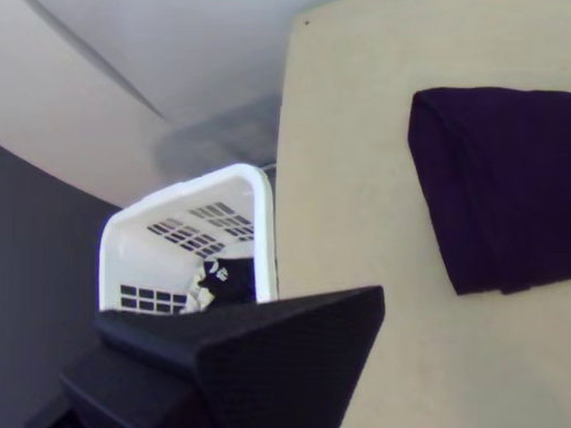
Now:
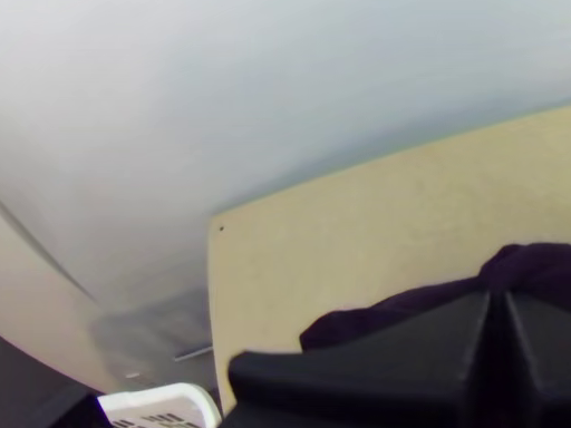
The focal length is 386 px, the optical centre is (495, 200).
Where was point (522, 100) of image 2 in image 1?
out of view
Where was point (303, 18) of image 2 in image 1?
out of view
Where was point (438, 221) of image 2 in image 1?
[532, 21]
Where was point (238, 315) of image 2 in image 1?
[310, 97]
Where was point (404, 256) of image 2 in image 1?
[492, 47]
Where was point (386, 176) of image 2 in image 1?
out of view
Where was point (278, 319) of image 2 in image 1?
[352, 98]
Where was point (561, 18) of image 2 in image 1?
out of view
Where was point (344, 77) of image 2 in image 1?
out of view
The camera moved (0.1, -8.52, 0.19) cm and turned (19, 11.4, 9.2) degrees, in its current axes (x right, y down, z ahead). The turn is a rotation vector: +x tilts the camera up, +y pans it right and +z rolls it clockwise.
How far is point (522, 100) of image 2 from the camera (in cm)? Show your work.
Same point in image 1: out of view, so can't triangulate
Estimated depth ≈ 59.4 cm
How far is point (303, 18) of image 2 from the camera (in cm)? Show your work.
Same point in image 1: out of view, so can't triangulate
Estimated depth ≈ 34.7 cm
